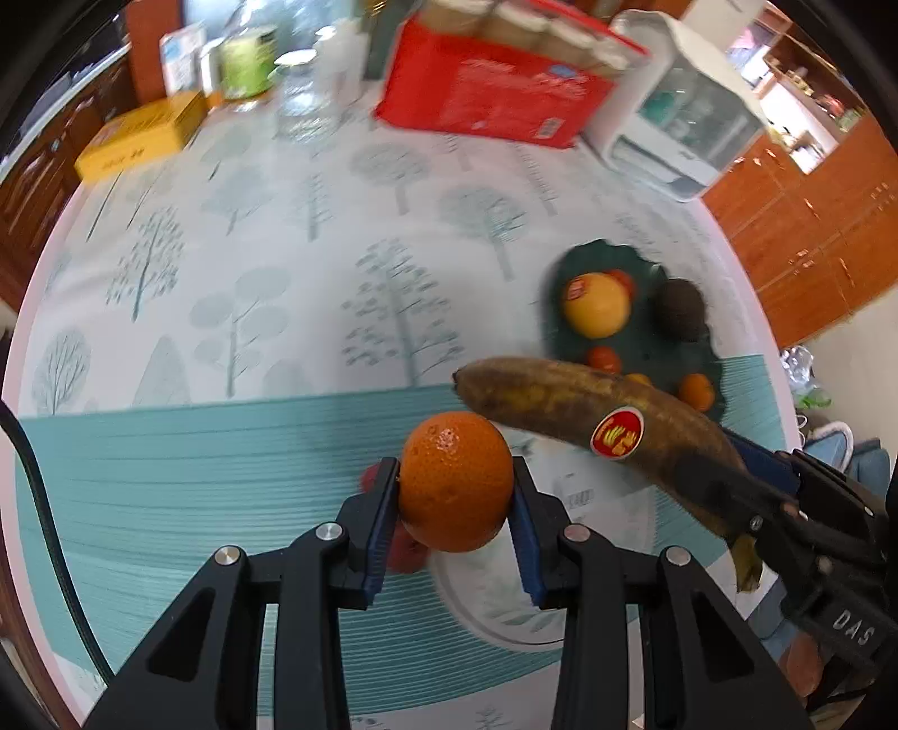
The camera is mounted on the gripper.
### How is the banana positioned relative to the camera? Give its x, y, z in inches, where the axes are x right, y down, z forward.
(2.6, 0.6, 4.8)

